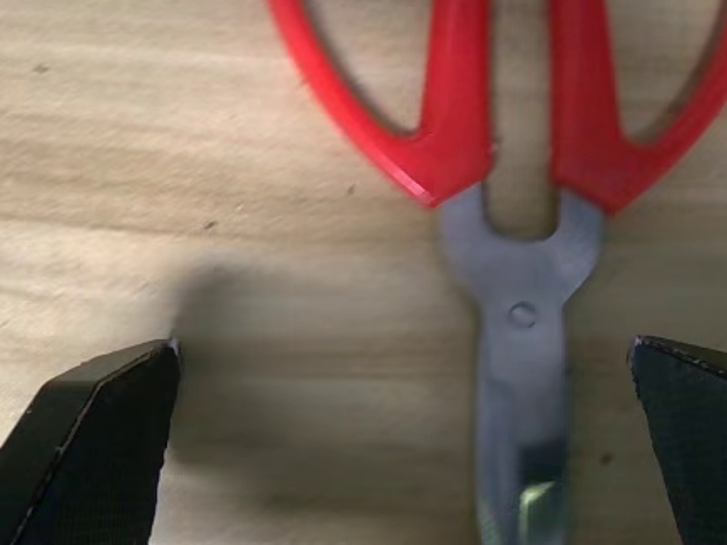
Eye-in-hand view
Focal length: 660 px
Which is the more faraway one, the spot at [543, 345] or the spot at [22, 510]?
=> The spot at [543, 345]
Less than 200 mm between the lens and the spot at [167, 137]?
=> Yes
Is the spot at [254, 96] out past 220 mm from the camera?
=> No
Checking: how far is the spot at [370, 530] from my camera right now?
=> Approx. 100 mm
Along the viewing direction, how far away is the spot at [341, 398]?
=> Approx. 104 mm
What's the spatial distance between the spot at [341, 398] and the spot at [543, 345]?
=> Approx. 32 mm
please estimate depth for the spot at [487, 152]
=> Approx. 109 mm
